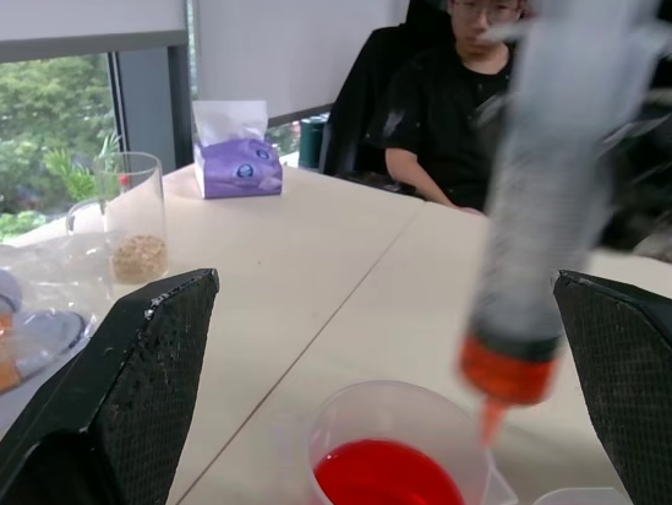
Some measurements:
how far is it the person at (466, 91) to the red liquid at (391, 490)
Give it in cm. approx. 105.1cm
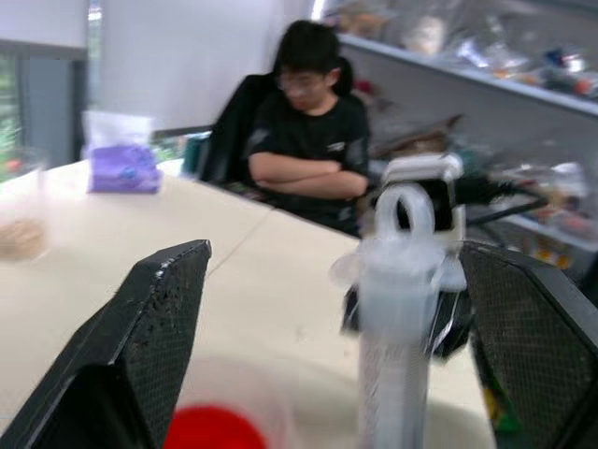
how far is it pixel (159, 401) to pixel (36, 170)
Give it in cm. approx. 45.5cm
